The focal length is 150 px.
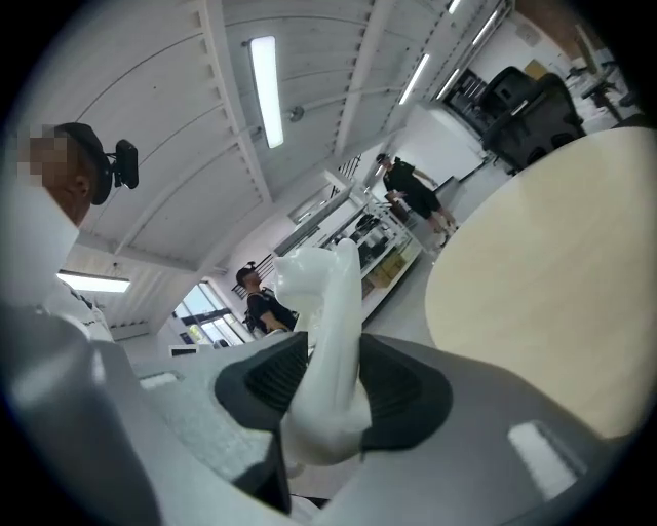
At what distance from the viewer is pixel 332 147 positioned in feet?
9.53

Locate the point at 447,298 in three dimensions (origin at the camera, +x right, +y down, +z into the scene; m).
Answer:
(0.341, 0.117, 0.406)

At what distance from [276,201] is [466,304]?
3046 mm

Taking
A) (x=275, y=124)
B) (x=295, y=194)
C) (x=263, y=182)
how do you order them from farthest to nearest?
(x=295, y=194) > (x=263, y=182) > (x=275, y=124)

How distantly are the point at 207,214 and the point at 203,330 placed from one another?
13.668 feet

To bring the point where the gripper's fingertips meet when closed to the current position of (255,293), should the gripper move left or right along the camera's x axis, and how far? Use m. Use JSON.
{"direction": "left", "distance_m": 0.745}

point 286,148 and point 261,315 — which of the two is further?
point 286,148

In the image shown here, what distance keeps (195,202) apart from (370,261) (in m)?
2.71

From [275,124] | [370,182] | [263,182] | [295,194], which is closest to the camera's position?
[275,124]

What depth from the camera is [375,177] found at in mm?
5455

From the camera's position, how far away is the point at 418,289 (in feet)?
6.61

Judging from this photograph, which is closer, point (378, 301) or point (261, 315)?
point (261, 315)

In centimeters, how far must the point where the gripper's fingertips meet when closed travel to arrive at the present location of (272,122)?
186.6

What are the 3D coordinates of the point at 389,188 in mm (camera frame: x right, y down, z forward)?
(871, -1128, 2264)

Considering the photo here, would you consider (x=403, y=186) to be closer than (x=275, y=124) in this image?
No

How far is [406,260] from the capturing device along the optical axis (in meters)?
2.51

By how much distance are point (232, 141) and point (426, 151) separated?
536.3 centimetres

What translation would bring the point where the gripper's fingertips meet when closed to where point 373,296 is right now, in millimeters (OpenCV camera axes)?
(667, 567, 2465)

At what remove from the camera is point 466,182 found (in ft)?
11.78

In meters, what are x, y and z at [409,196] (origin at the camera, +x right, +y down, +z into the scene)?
(1.139, -0.965, 2.155)

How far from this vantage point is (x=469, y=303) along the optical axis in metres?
0.32

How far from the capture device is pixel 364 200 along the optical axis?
9.776 ft

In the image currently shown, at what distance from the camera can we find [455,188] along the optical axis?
3853 mm

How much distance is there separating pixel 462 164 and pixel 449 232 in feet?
11.13

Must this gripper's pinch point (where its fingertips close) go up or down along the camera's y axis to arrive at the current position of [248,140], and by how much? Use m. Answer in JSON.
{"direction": "up", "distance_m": 1.339}

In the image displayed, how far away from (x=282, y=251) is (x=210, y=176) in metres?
1.44

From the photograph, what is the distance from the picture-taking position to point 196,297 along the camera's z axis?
4676 mm
